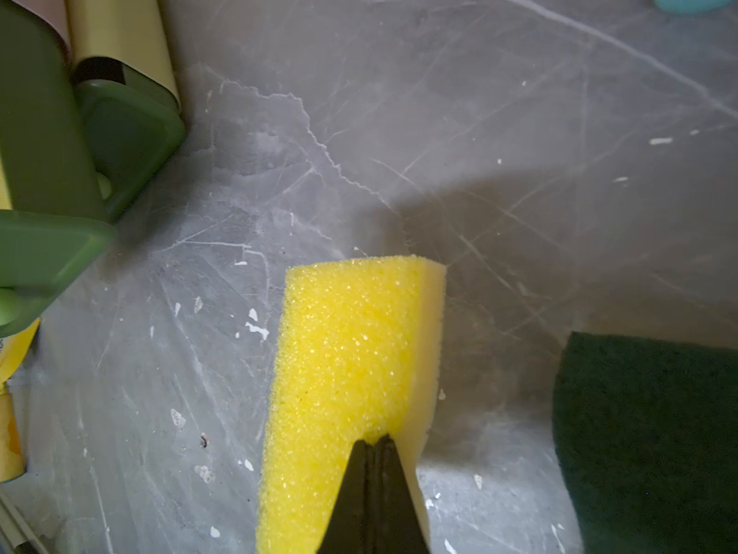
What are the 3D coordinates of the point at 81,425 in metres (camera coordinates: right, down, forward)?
(-0.317, 0.153, 0.339)

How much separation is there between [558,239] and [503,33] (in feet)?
0.328

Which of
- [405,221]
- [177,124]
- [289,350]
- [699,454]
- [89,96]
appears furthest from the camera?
[177,124]

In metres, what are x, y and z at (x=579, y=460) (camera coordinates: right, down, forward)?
(0.073, 0.060, 0.108)

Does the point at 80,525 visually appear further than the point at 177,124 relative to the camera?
Yes

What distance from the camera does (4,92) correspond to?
0.561 feet

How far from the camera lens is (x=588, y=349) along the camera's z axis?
0.111 meters

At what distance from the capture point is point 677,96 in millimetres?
121

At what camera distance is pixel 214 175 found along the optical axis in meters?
0.260

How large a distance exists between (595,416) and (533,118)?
0.119 metres

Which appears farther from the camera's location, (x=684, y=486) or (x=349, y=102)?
(x=349, y=102)

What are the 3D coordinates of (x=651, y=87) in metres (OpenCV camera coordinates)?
(0.112, -0.070, 0.125)

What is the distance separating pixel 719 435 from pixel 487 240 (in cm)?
9.6

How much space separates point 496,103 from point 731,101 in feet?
0.270

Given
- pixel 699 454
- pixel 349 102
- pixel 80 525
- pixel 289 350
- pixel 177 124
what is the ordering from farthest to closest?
pixel 80 525
pixel 177 124
pixel 349 102
pixel 289 350
pixel 699 454

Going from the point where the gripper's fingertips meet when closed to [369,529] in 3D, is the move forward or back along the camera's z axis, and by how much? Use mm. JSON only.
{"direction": "back", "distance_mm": 30}

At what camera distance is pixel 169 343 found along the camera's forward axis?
0.271 meters

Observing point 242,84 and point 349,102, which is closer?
point 349,102

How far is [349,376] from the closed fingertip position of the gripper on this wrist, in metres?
0.026

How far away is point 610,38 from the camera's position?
133mm

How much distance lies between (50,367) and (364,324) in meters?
0.500

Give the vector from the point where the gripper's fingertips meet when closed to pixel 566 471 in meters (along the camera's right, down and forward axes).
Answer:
(0.070, 0.013, 0.015)

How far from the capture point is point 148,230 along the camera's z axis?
305 mm

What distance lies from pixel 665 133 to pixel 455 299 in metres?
0.100

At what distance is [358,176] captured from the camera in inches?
7.45

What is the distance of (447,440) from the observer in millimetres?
149

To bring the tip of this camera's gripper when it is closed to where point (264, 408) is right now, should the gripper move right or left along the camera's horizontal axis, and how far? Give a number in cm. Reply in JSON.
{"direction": "left", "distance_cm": 7.1}
